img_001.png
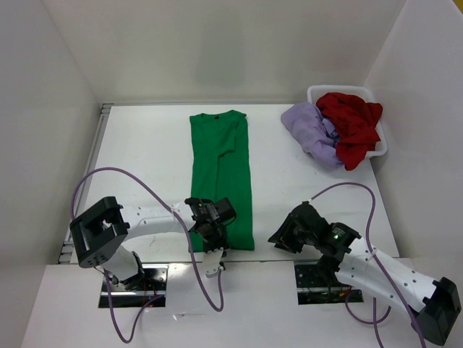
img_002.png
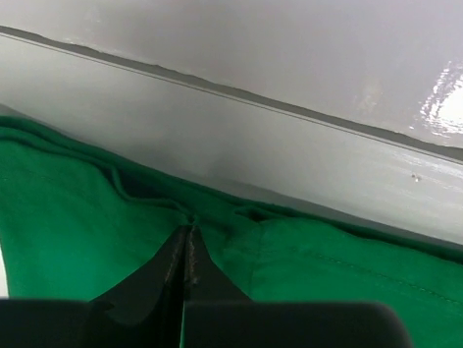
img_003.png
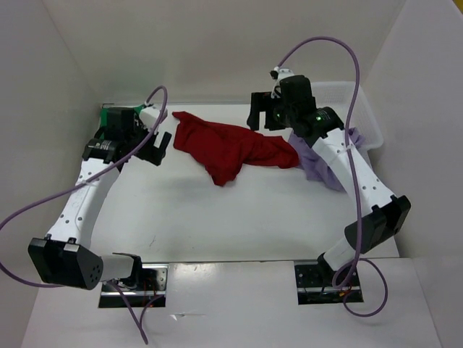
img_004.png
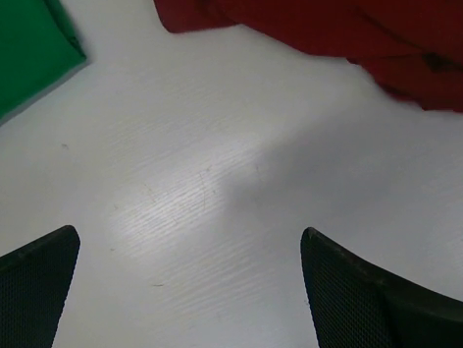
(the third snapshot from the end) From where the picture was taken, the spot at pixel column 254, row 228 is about 0.149 metres away.
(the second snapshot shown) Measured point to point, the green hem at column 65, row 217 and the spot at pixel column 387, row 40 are 0.145 metres apart.
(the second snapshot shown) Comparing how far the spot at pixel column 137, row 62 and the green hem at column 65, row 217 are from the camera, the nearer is the spot at pixel column 137, row 62.
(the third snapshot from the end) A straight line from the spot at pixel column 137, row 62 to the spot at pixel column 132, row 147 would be 0.035 metres long.
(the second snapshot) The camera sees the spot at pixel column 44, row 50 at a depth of 0.141 metres.
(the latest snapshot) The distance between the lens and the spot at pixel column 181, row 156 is 0.371 metres.
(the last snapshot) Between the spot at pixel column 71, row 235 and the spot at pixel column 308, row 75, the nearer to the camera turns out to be the spot at pixel column 71, row 235.
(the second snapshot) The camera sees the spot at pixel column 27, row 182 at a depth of 0.164 metres.
